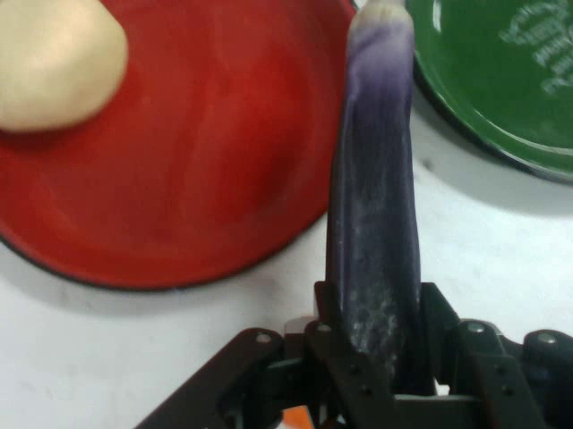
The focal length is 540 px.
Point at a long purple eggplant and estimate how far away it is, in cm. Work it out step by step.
Position in the image: (372, 264)
Endpoints: (330, 199), (413, 195)
Size in pixels = √((413 - 330)² + (199 - 195)²) = 83 px
Real size ≈ 2.8 cm
Distance from the camera = focal length · real size / size in pixels = 540 · 2.8 / 83 = 18.2 cm
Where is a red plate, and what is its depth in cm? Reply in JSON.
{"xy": [198, 173], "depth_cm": 32.6}
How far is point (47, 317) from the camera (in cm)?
30.6
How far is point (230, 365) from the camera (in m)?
0.12
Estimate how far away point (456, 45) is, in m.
0.34
